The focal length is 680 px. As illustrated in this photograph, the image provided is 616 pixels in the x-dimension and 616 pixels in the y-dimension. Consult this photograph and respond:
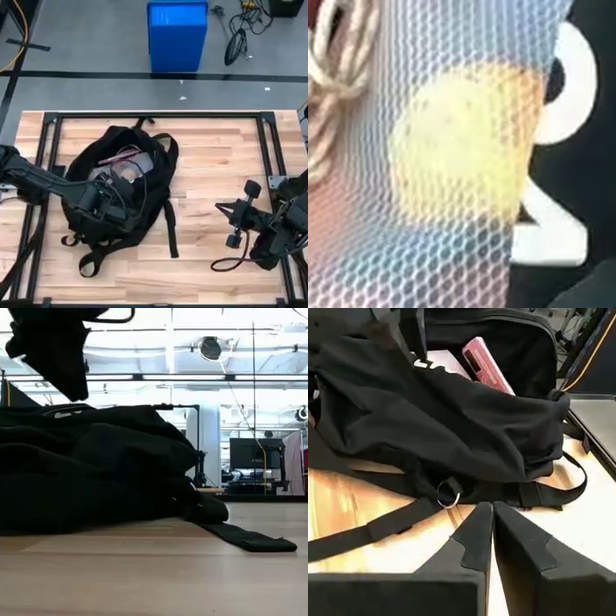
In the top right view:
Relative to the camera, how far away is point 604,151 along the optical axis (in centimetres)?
12.4

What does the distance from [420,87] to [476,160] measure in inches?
1.30

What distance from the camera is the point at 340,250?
22.4 cm

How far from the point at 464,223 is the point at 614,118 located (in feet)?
0.308

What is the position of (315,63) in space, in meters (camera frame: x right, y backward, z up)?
(-0.044, -0.234, 0.028)

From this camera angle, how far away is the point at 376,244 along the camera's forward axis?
21.9 centimetres

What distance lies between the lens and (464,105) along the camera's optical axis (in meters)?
0.222

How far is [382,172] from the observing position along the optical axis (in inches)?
9.02

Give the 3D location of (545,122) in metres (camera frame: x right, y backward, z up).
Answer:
(0.016, -0.125, 0.006)

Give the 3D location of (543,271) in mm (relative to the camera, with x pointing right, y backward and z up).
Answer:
(15, -122, -21)

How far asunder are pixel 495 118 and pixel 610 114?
0.094 meters

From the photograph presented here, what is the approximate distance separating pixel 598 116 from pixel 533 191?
0.018 metres

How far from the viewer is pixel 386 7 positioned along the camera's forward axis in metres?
0.248

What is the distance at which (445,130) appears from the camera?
8.73 inches

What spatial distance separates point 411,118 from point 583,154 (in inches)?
4.42

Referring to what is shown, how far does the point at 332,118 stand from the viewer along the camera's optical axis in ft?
0.801

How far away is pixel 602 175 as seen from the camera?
124mm
